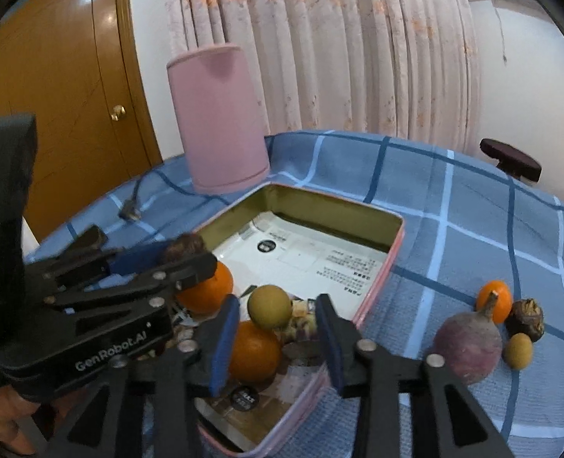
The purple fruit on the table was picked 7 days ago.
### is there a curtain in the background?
Yes, there's a light-colored curtain in the background.

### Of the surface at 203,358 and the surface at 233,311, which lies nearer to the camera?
The surface at 203,358.

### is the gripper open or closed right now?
The gripper is open.

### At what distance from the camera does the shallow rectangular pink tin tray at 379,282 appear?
13.1 cm.

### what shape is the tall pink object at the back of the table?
roughly cylindrical

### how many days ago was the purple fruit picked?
It was picked 7 days ago.

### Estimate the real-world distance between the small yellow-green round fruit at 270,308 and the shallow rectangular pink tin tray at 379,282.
6.8 cm.

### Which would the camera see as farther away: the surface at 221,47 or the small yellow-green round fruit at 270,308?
The surface at 221,47.

